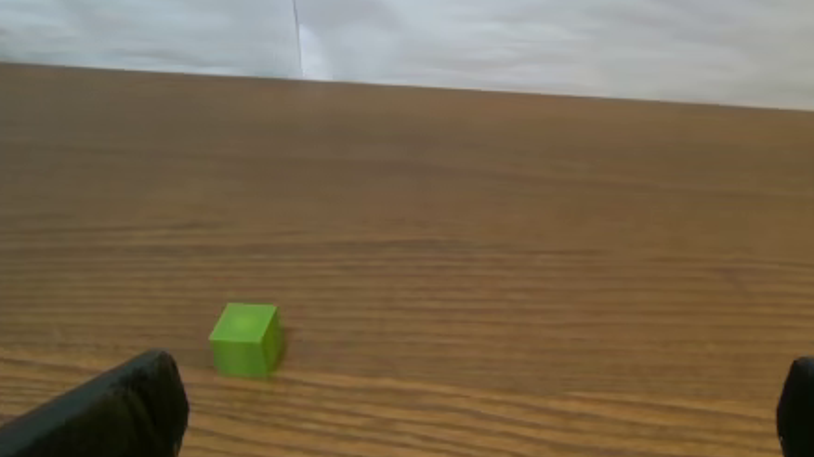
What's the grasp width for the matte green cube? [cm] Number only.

3.5

